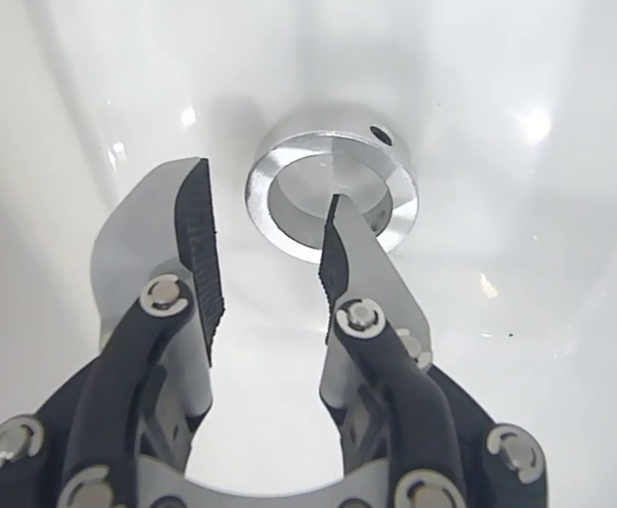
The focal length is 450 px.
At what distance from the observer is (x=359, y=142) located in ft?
0.388

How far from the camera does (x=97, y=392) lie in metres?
0.073

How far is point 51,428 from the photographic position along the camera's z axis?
74 millimetres

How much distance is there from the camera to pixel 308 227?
14.5 cm

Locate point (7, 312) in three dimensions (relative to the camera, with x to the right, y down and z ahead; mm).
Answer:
(-122, 25, 172)

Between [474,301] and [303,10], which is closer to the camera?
[303,10]

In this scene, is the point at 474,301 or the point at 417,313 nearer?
the point at 417,313

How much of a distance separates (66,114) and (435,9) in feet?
0.370

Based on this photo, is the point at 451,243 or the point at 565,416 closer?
the point at 451,243

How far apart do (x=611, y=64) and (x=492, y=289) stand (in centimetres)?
8.3

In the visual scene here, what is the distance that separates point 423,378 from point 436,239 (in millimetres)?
78

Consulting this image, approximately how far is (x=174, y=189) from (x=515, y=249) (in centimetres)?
11.2

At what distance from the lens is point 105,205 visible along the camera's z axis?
0.520ft

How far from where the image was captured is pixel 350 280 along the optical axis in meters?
0.102

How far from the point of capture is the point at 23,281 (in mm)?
178

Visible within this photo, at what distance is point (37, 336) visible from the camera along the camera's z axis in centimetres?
19.0

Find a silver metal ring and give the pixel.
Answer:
[330,190]

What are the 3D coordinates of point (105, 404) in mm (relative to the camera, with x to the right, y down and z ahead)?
(-33, 25, 72)
